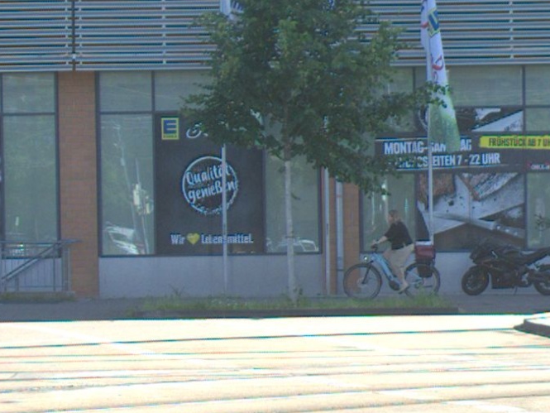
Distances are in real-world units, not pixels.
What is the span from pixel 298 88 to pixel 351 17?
153 cm

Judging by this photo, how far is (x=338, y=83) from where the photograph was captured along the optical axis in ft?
164

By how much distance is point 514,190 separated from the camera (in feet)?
191

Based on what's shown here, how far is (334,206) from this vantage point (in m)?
58.2

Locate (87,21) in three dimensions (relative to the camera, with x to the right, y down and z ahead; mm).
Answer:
(-3806, -3734, 57639)

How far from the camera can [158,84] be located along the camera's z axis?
191 ft

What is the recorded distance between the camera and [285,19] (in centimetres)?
4896

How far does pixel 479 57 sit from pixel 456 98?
7.42 m

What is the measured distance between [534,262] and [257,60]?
10139mm

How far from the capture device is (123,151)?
191 ft

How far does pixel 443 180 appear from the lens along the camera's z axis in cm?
5808

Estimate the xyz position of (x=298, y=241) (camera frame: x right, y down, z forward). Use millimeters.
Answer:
(493, 705, 58086)

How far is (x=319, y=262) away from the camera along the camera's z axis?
58.0 meters

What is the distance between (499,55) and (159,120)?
710cm

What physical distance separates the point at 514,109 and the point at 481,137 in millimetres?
2946

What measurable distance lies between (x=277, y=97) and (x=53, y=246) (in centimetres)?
1085

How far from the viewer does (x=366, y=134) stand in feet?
163

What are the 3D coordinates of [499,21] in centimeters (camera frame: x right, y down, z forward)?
(455, -374, 5749)
